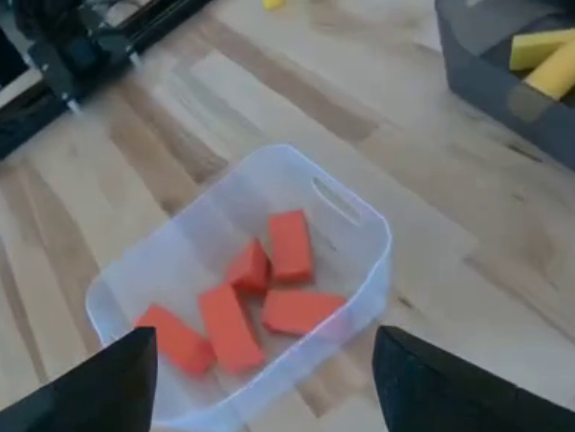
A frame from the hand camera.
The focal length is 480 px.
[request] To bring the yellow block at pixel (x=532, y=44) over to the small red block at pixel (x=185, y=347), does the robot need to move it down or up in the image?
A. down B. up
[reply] A
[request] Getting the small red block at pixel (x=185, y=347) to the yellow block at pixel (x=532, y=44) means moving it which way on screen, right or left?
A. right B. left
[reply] A
